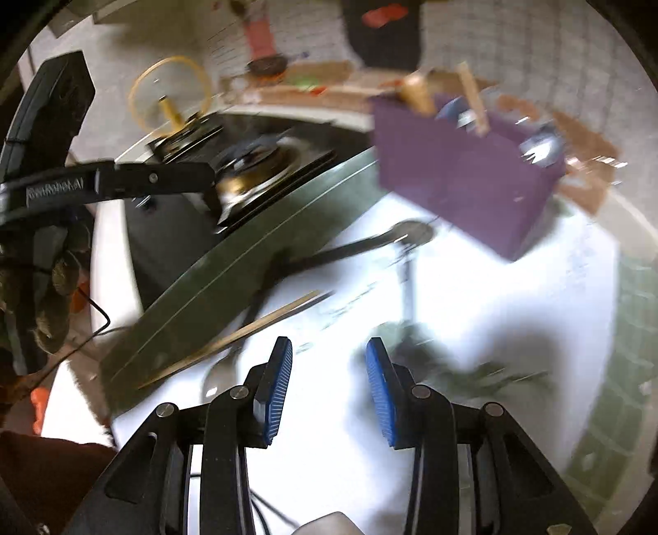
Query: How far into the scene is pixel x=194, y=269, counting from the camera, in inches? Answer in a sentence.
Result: I'd estimate 8.9 inches.
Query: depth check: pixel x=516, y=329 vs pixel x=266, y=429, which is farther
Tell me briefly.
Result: Looks like pixel x=516, y=329.
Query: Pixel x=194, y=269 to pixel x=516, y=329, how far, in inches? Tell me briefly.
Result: Somewhere around 11.5 inches.
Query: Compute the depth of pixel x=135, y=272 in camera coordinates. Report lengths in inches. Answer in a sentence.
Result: The camera is 10.5 inches from pixel x=135, y=272.
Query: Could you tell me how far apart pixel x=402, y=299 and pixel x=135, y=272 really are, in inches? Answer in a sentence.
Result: That's roughly 12.8 inches.
